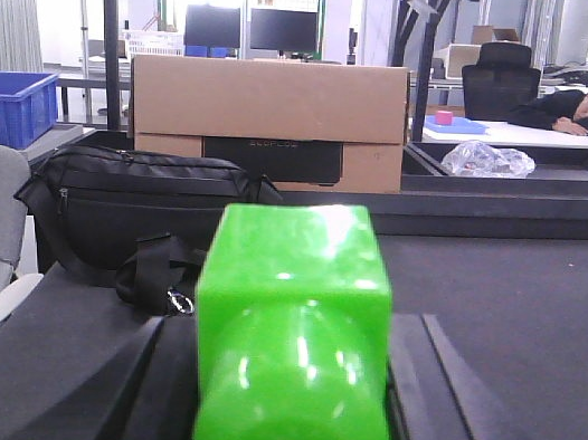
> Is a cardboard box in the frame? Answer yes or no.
Yes
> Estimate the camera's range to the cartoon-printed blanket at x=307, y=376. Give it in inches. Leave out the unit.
No cartoon-printed blanket visible
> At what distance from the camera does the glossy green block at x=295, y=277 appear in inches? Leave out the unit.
3.4
